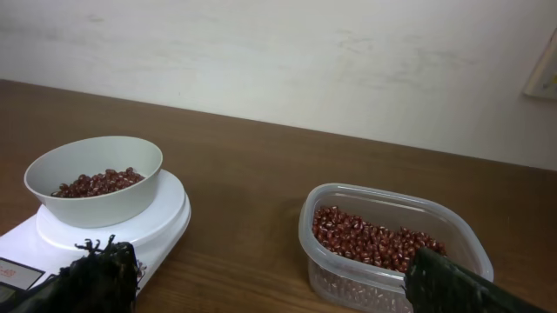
Along the approach direction, how far must the gripper still advance to reach the scale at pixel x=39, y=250?
around 12.7 cm
By how much, and which way, is the scale off to the side of the gripper?
22.1 cm to the left
